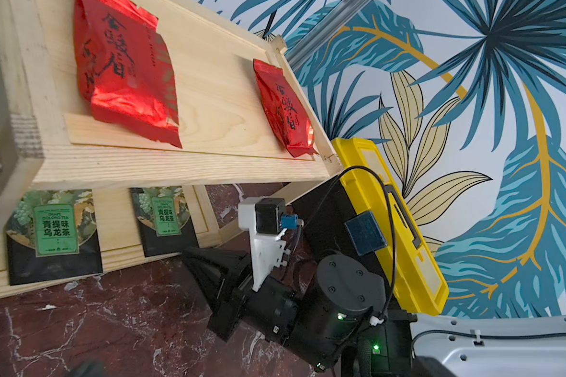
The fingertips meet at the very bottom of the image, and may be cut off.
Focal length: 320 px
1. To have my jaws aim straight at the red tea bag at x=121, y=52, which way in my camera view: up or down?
up
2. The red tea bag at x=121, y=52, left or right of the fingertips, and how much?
left: 7.8cm
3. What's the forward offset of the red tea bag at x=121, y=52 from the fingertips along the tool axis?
around 13.7cm
